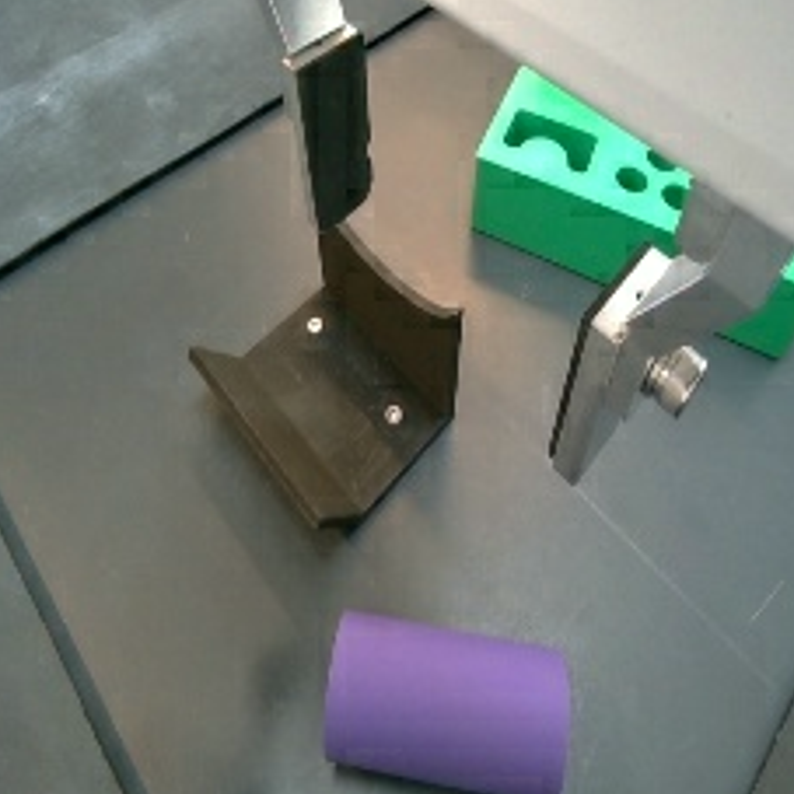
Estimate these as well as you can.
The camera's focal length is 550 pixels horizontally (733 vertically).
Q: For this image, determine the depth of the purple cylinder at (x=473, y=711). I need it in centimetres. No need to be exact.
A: 22 cm
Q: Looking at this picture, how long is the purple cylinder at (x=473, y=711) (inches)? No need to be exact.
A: 4 in
